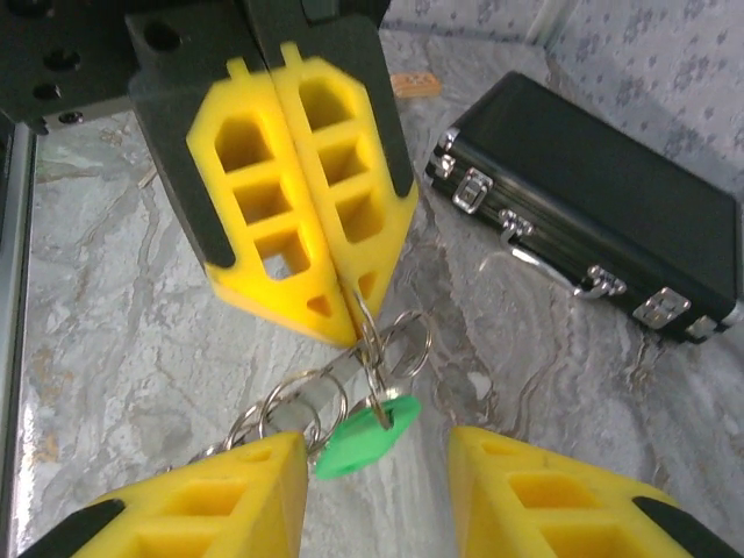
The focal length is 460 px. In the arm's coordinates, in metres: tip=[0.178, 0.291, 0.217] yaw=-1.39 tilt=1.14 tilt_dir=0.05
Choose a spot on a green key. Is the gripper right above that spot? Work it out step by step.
Green key: at (360, 441)
Spot straight below the gripper: below the picture
Offset right in the picture ≈ 0.002 m
Offset up in the picture ≈ 0.009 m
Picture right, in the arm's axes = (cos(yaw), sin(yaw)) = (cos(-1.39), sin(-1.39)) = (0.180, -0.984)
Picture up, in the arm's axes = (-sin(yaw), cos(yaw)) = (0.984, 0.180)
Move = offset right * picture right + offset up * picture up = 0.002 * (0.180, -0.984) + 0.009 * (0.984, 0.180) = (0.009, 0.000) m
Target = tip + move = (0.178, 0.291) + (0.009, 0.000) = (0.187, 0.291) m
Length of the move = sqrt(0.009^2 + 0.000^2) = 0.009 m
Lined up (within 0.02 m)? 0.009 < 0.02, so yes
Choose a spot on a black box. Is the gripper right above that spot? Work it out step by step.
Black box: at (585, 204)
Spot straight below the gripper: below the picture
Offset right in the picture ≈ 0.229 m
Offset up in the picture ≈ 0.271 m
Picture right, in the arm's axes = (cos(yaw), sin(yaw)) = (cos(-1.39), sin(-1.39)) = (0.180, -0.984)
Picture up, in the arm's axes = (-sin(yaw), cos(yaw)) = (0.984, 0.180)
Move = offset right * picture right + offset up * picture up = 0.229 * (0.180, -0.984) + 0.271 * (0.984, 0.180) = (0.308, -0.177) m
Target = tip + move = (0.178, 0.291) + (0.308, -0.177) = (0.486, 0.114) m
Length of the move = sqrt(0.308^2 + (-0.177)^2) = 0.355 m
Lined up (within 0.02 m)? 0.355 >= 0.02, so no
